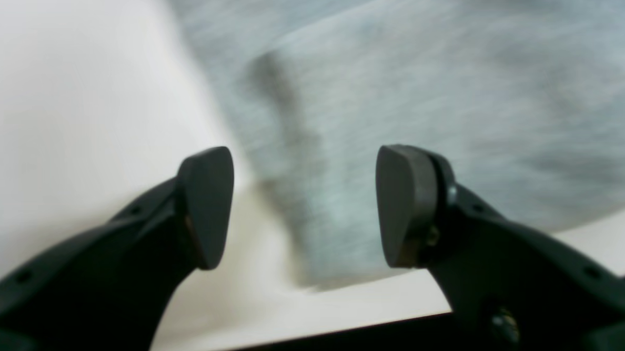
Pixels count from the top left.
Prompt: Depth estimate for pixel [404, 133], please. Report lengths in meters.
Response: 0.18 m

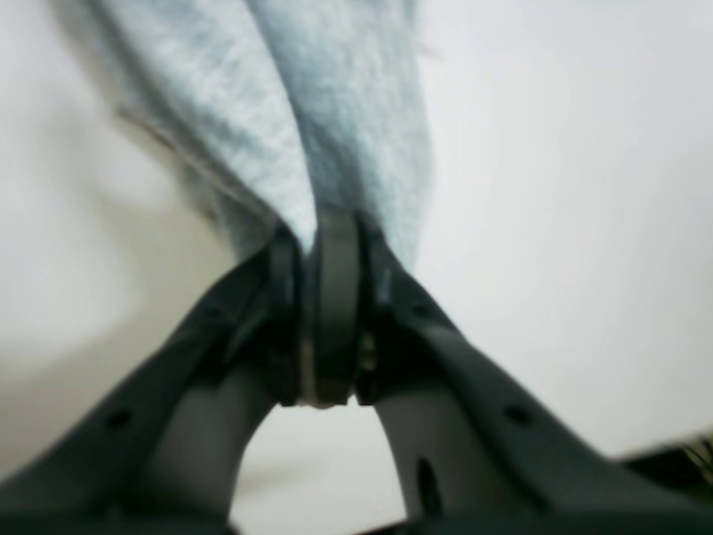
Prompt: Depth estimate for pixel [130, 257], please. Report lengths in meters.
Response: 0.20 m

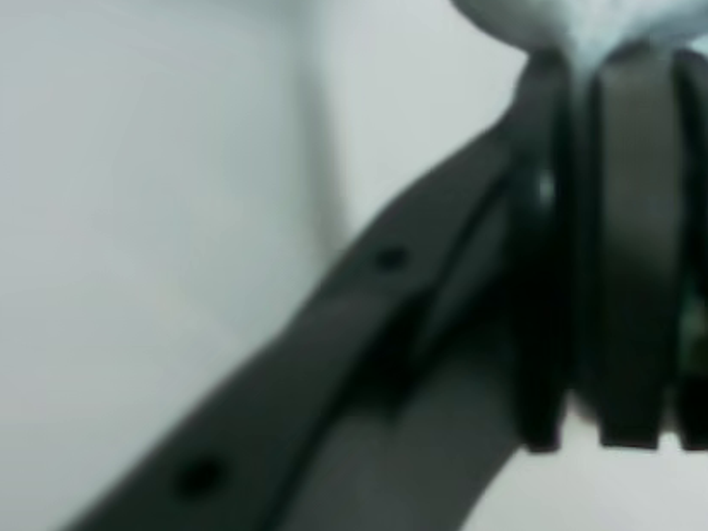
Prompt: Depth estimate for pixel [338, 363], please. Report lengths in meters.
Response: 0.08 m

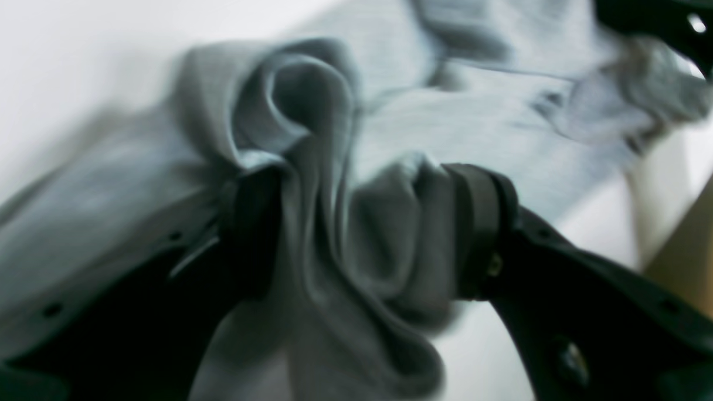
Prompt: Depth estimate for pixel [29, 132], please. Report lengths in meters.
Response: 0.11 m

